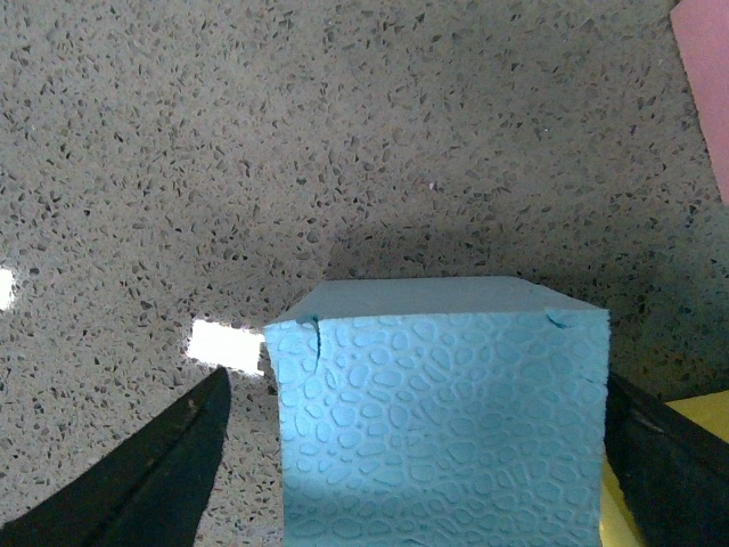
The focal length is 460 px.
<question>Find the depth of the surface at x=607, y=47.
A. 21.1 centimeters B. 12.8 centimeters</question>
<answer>B</answer>
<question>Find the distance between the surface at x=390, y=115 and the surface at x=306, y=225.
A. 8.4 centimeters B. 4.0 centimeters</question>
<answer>B</answer>
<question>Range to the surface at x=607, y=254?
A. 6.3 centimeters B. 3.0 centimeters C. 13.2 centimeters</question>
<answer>C</answer>
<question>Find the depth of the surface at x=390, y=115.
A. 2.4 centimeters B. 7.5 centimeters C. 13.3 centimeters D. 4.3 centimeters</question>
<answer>C</answer>
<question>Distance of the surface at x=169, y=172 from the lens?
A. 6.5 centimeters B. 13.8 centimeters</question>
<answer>B</answer>
